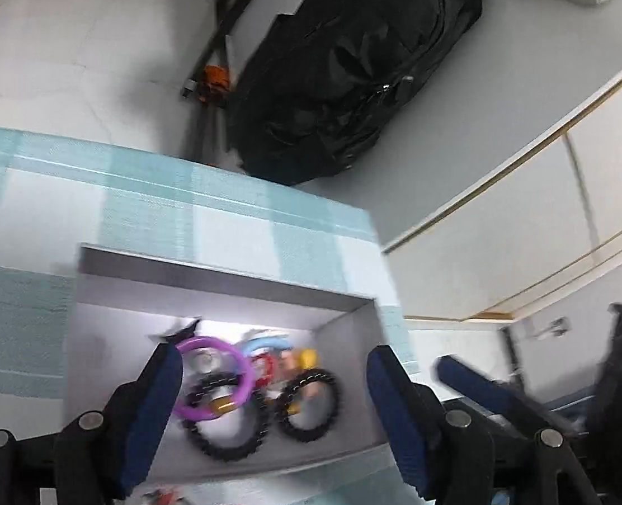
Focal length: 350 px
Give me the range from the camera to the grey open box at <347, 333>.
Roughly 0.238 m
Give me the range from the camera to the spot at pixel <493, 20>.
Roughly 0.357 m
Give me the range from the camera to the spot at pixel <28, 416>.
Roughly 0.113 m
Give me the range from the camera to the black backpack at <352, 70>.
Roughly 0.384 m
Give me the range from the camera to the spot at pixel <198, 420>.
Roughly 0.158 m
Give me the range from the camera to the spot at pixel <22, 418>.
Roughly 0.110 m
